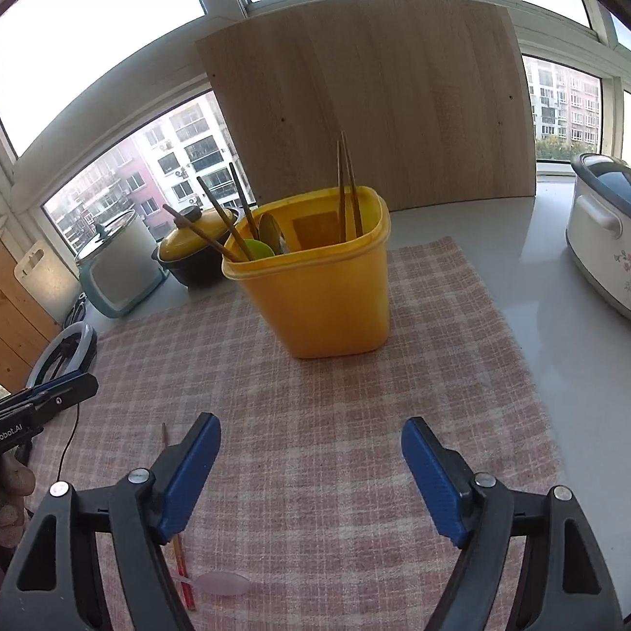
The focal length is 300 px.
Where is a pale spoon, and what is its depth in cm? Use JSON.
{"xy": [220, 583], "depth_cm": 19.2}
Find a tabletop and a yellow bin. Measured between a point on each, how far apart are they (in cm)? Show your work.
Tabletop: pixel (542, 253), depth ≈ 32.9 cm
Yellow bin: pixel (319, 287), depth ≈ 23.4 cm
Difference in the image plane ≈ 35.2 cm
Depth difference = 32.9 - 23.4 = 9.5 cm
Total distance = √(difference in the image plane² + depth difference²) = √(35.2² + 9.5²) = 36.5 cm
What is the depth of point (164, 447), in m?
0.308
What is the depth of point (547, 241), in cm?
34.2
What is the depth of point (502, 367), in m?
0.253
